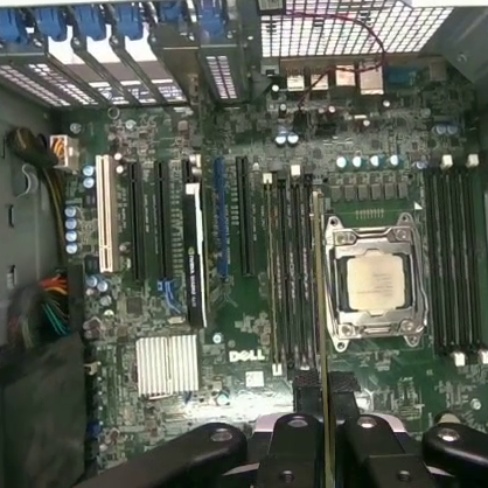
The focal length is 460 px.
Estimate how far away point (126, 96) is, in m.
0.331
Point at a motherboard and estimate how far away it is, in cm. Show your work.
Pixel: (384, 255)
Endpoints: (85, 281), (484, 242)
Span in pixels = sqrt((484 - 85)^2 + (281 - 242)^2) = 401 px
Real span: about 30.5 cm
Depth = focal length * real span / span in pixels = 460 * 30.5 / 401 = 35.0 cm
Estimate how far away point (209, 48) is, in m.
0.250
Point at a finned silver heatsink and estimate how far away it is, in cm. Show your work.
Pixel: (167, 358)
Endpoints: (138, 368), (197, 365)
Span in pixels = sqrt((197 - 138)^2 + (368 - 365)^2) = 59 px
Real span: about 4.3 cm
Depth = focal length * real span / span in pixels = 460 * 4.3 / 59 = 33.5 cm
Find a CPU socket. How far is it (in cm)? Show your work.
Pixel: (377, 300)
Endpoints: (374, 228), (377, 336)
Span in pixels = sqrt((377 - 374)^2 + (336 - 228)^2) = 108 px
Real span: about 8.2 cm
Depth = focal length * real span / span in pixels = 460 * 8.2 / 108 = 34.9 cm
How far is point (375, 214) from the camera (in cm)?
35.9
